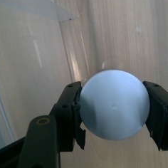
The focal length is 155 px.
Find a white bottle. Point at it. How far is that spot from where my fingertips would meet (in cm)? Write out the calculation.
Where the fingertips would meet: pixel (110, 91), depth ≈ 11.2 cm
White bottle: pixel (113, 112), depth ≈ 8.1 cm
Ahead = object depth - fingertip depth = 8.1 - 11.2 = -3.1 cm
Right of the fingertips ≈ -0.1 cm
Down from the fingertips ≈ 0.9 cm
Total distance = √(ahead² + right² + down²) = √((-3.1)² + (-0.1)² + 0.9²) = 3.2 cm
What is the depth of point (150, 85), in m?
0.092
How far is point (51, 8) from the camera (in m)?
0.133
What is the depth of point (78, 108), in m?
0.078
